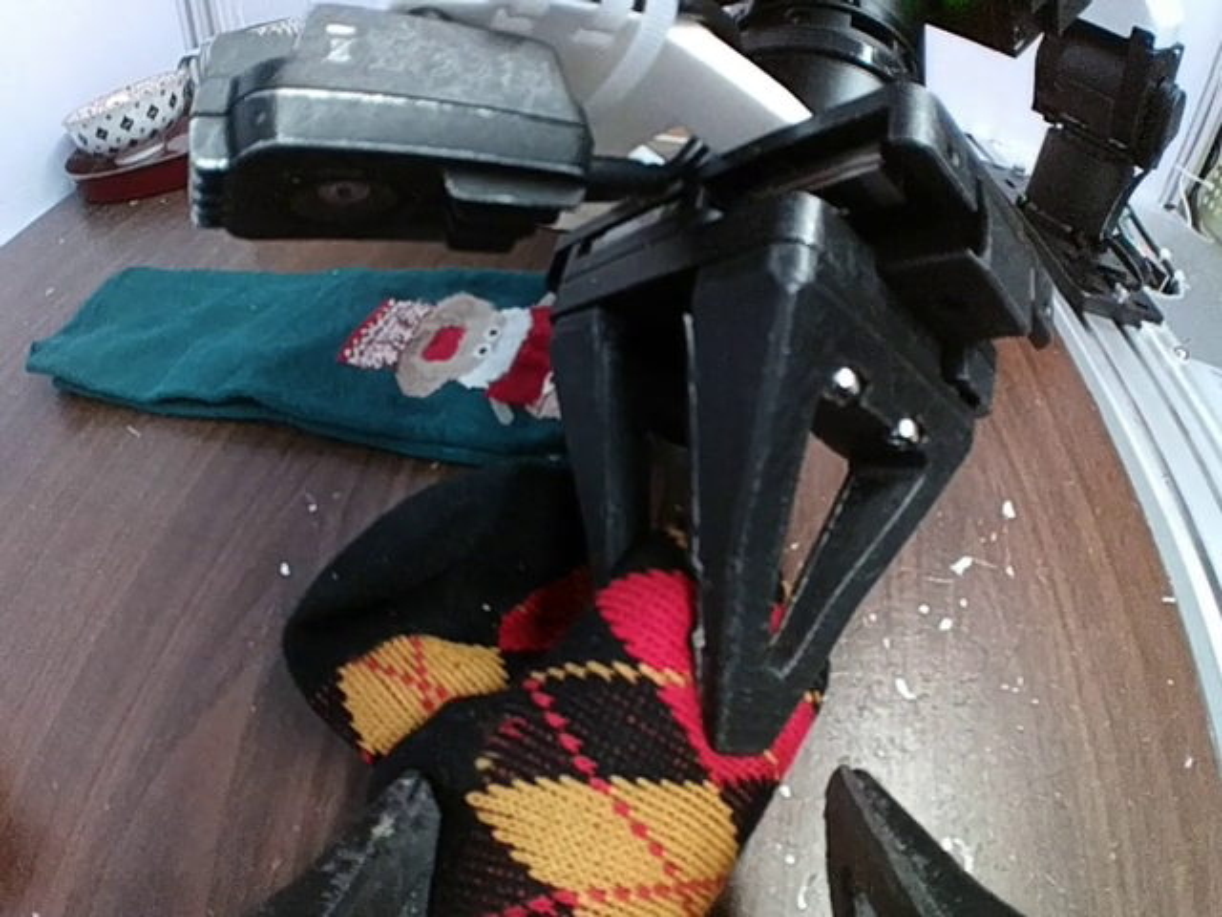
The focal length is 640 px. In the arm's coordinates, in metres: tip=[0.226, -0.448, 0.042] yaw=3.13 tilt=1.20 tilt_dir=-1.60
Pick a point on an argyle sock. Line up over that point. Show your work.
Argyle sock: at (541, 705)
Spot straight below the gripper: (634, 805)
Gap right in the image ≈ -0.014 m
Gap up in the image ≈ 0.011 m
Image right, in the arm's axes = (cos(yaw), sin(yaw)) = (cos(3.13), sin(3.13)) = (-1.000, 0.012)
Image up, in the arm's axes = (-sin(yaw), cos(yaw)) = (-0.012, -1.000)
Move = gap right × image right + gap up × image up = -0.014 × (-1.000, 0.012) + 0.011 × (-0.012, -1.000) = (0.014, -0.011) m
Goal = tip + move = (0.226, -0.448) + (0.014, -0.011) = (0.240, -0.459) m
Length of the move = √(0.014² + (-0.011)²) = 0.018 m
Lined up to begin with (within 0.02 m)? 0.018 < 0.02, so yes
